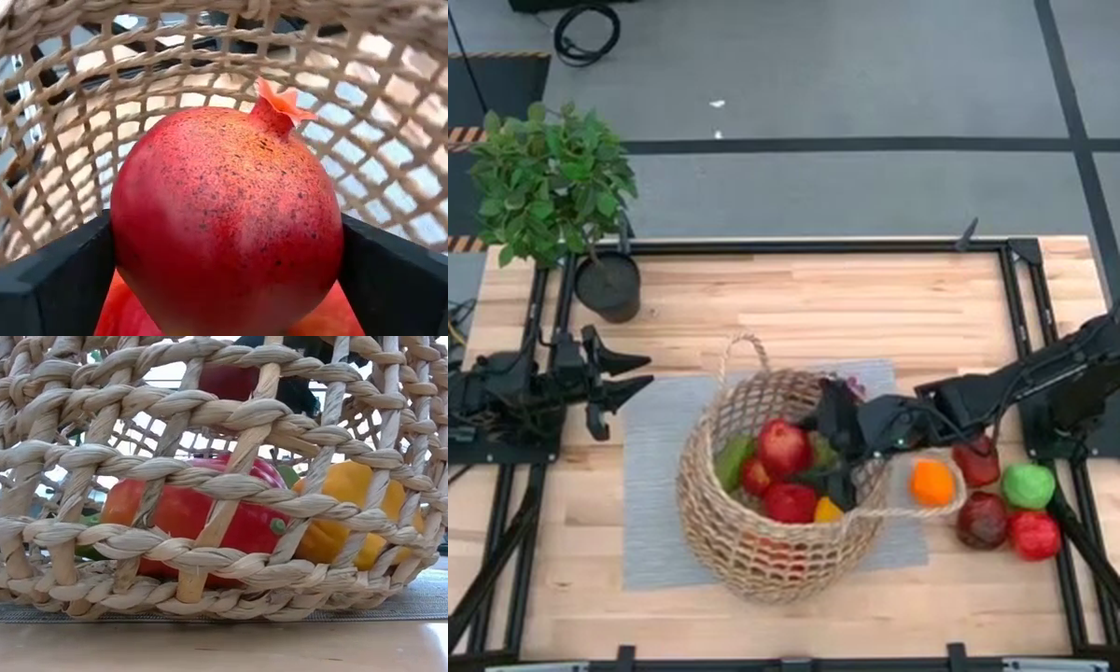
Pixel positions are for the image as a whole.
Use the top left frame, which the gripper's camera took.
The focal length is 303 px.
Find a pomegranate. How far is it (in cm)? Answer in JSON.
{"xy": [227, 224], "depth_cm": 7.5}
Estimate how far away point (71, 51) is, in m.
0.177
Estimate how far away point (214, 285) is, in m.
0.078
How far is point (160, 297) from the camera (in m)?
0.085
